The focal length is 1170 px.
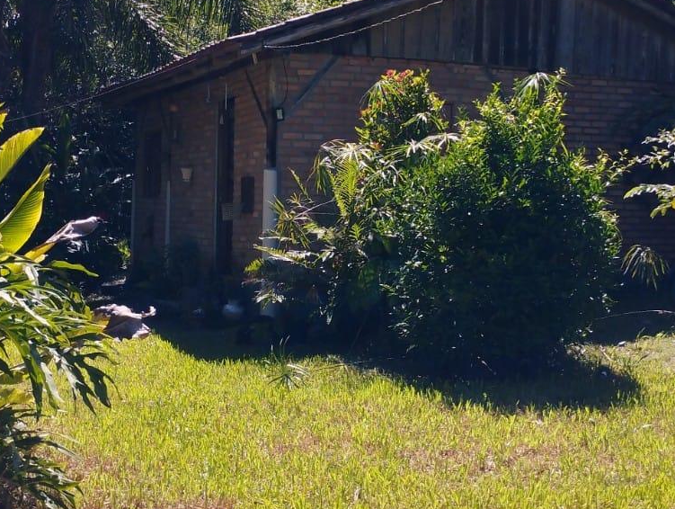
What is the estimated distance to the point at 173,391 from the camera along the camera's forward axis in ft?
29.7

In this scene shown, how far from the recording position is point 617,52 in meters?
14.1

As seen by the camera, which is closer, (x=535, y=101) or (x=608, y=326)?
(x=535, y=101)

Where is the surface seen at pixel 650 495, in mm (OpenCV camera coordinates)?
(1611, 1239, 6029)

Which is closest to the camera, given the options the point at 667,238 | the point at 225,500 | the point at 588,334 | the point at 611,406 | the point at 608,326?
the point at 225,500

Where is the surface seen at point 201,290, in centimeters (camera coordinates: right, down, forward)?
(-168, 45, 1464)

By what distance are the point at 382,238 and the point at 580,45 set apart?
16.7 ft

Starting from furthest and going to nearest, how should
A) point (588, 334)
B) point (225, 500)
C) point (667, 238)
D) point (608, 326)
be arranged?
point (667, 238)
point (608, 326)
point (588, 334)
point (225, 500)

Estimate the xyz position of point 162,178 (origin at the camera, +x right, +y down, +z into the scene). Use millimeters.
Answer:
(-2682, -1171, 17987)

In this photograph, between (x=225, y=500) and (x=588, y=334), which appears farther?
(x=588, y=334)

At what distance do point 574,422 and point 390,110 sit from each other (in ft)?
15.2

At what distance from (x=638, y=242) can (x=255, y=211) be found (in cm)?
477

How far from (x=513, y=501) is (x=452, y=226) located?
12.4ft

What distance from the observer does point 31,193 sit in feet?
18.9

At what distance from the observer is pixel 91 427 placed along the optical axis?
7692mm

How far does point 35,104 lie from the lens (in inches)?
741

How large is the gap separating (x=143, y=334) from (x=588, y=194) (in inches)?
217

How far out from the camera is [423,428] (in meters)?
7.61

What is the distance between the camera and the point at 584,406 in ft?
27.4

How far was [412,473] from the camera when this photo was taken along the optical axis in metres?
6.46

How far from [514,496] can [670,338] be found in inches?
233

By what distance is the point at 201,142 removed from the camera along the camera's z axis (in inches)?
632
